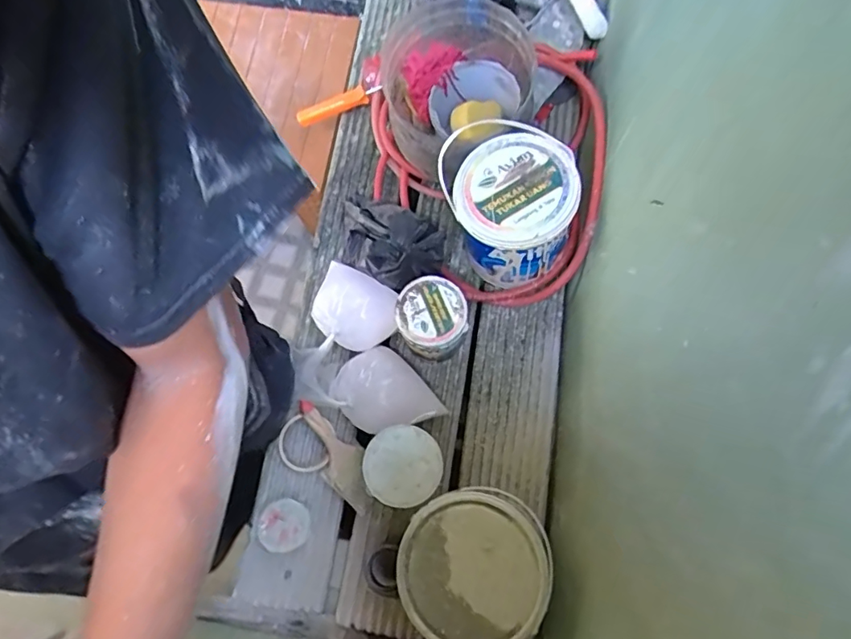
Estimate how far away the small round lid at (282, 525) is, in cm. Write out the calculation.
Opposite edges: (254, 525), (310, 525)
True size ≈ 8.3 cm
Size in pixels = 310 − 254 = 56 px
Focal length ≈ 520 px
Depth = focal length × true size / size in pixels = 520 × 8.3 / 56 = 77.1 cm
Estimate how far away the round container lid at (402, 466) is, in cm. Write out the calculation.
Opposite edges: (402, 424), (402, 509)
True size ≈ 11.5 cm
Size in pixels = 509 − 424 = 85 px
Depth = focal length × true size / size in pixels = 520 × 11.5 / 85 = 70.4 cm
